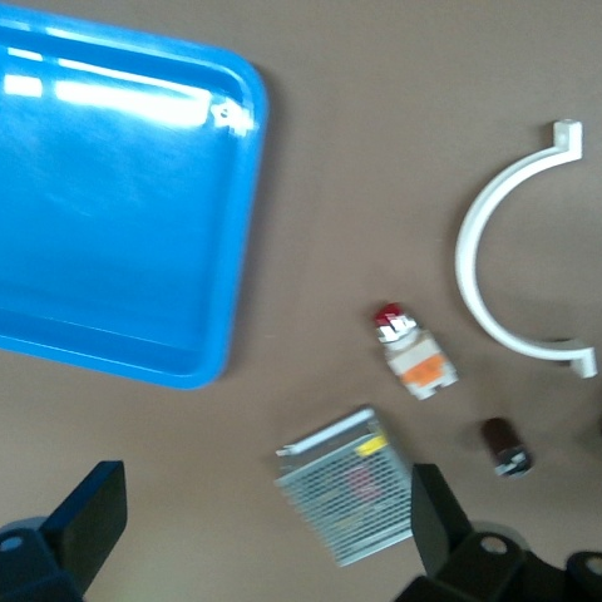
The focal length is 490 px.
Relative to the jaws, the side-to-side position of the blue tray @ column 75, row 157 is 16.9 cm left.
Depth-wise, along the approach, the blue tray @ column 75, row 157 lies in front of the fingers by 23.8 cm.
Seen from the hand camera, aiming at the blue tray @ column 75, row 157 calls for a shift up.
